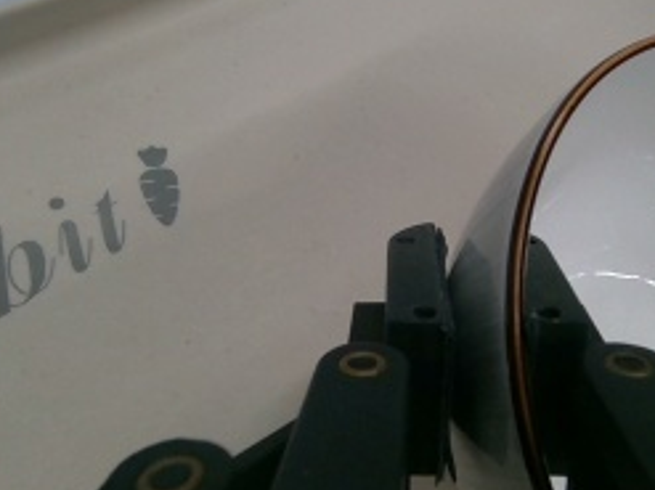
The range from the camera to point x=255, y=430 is 127 mm.
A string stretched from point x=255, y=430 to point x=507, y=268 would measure 79 mm.
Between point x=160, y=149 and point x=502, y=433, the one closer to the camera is point x=502, y=433.
